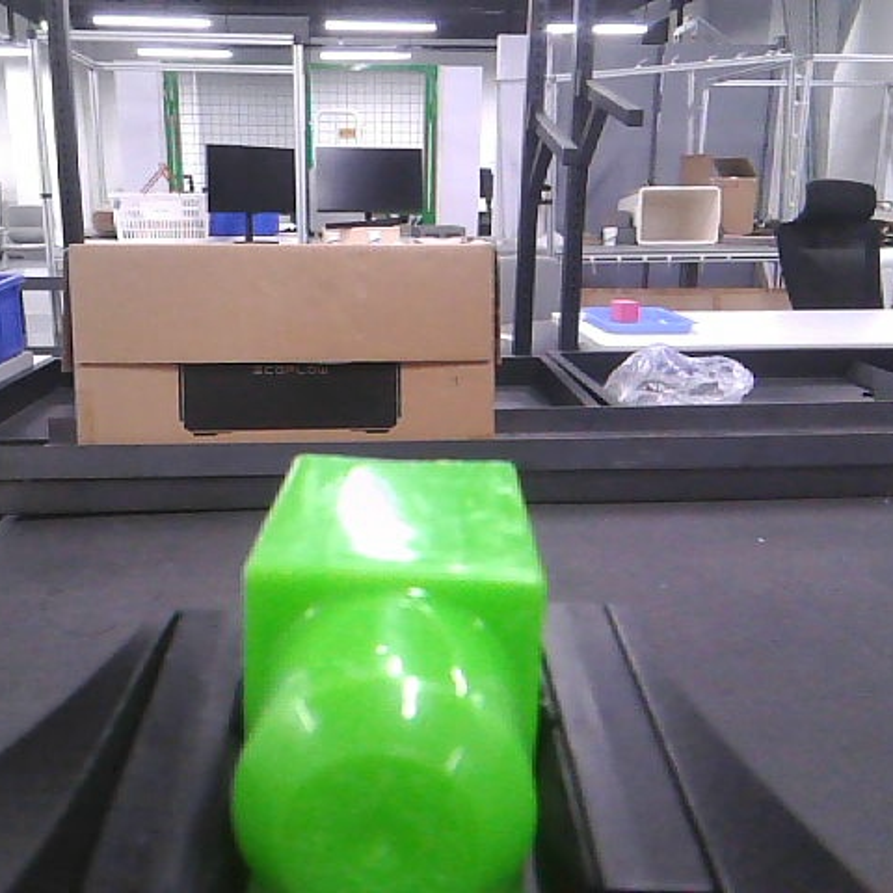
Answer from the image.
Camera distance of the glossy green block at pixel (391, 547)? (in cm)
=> 9.7 centimeters.
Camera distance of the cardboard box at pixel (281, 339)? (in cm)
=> 99.1 centimeters.
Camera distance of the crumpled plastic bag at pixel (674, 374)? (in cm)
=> 176.1 centimeters.
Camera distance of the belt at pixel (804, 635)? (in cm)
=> 73.5 centimeters.
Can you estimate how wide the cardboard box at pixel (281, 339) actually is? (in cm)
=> 21.3 centimeters.
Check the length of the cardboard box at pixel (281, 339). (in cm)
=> 44.9 centimeters.
